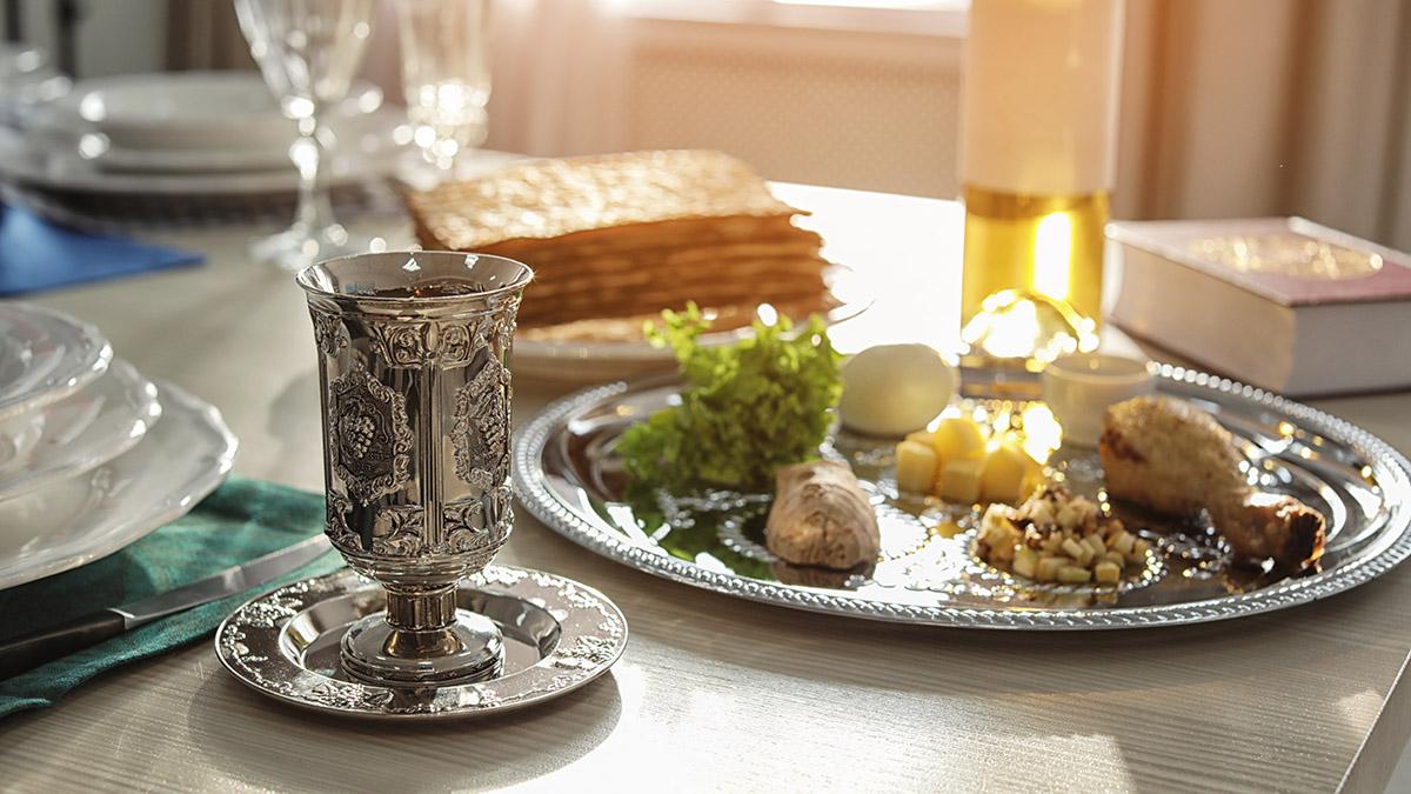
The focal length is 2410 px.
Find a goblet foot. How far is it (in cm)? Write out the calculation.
Location: (423, 652)
Edges: (340, 654), (503, 651)
Size in pixels = sqrt((503 - 340)^2 + (654 - 651)^2) = 163 px
True size ≈ 5.0 cm
Distance from the camera = focal length * true size / size in pixels = 2410 * 5.0 / 163 = 73.9 cm
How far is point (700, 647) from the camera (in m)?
0.776
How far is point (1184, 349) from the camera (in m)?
1.153
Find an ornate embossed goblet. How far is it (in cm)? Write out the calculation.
Location: (416, 447)
Edges: (412, 255), (421, 680)
Size in pixels = sqrt((421 - 412)^2 + (680 - 255)^2) = 425 px
True size ≈ 12.7 cm
Distance from the camera = focal length * true size / size in pixels = 2410 * 12.7 / 425 = 72.0 cm
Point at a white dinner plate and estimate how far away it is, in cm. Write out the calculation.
Location: (186, 109)
Edges: (40, 124), (381, 100)
Size in pixels = sqrt((381 - 40)^2 + (124 - 100)^2) = 342 px
True size ≈ 21.9 cm
Distance from the camera = focal length * true size / size in pixels = 2410 * 21.9 / 342 = 154.3 cm
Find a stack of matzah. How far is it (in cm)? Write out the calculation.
Location: (633, 240)
Edges: (412, 215), (823, 261)
Size in pixels = sqrt((823 - 412)^2 + (261 - 215)^2) = 414 px
True size ≈ 20.5 cm
Distance from the camera = focal length * true size / size in pixels = 2410 * 20.5 / 414 = 119.3 cm
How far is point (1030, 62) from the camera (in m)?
1.081
